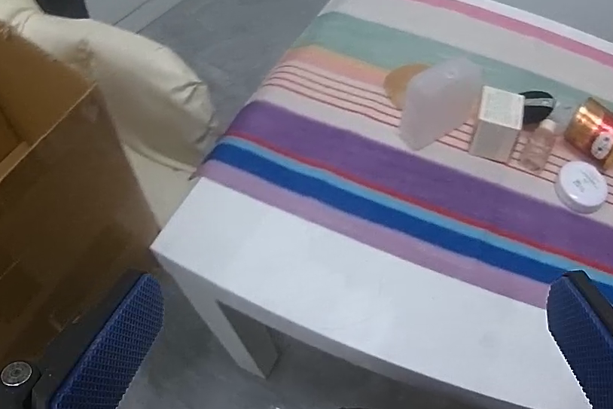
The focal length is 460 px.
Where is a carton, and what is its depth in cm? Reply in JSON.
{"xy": [498, 121], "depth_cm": 42.0}
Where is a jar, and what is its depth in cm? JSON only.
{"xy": [582, 187], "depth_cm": 41.6}
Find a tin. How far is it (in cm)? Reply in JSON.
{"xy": [597, 132], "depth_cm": 42.9}
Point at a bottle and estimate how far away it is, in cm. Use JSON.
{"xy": [539, 148], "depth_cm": 44.8}
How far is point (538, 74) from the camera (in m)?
0.550
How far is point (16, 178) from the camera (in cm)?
21.3
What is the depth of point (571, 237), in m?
0.397
